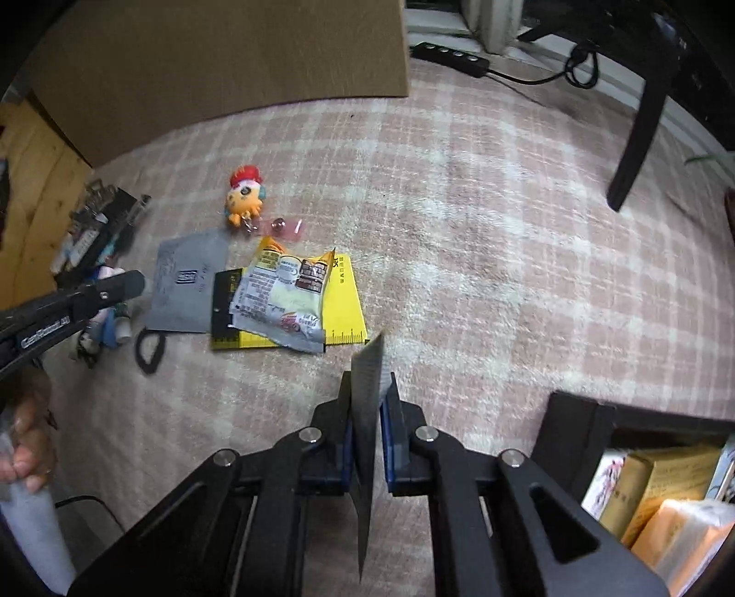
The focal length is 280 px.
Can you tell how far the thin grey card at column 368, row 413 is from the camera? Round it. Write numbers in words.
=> Three inches
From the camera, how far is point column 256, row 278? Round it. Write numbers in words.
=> Seven inches
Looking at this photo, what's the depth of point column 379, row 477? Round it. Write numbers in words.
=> Five inches
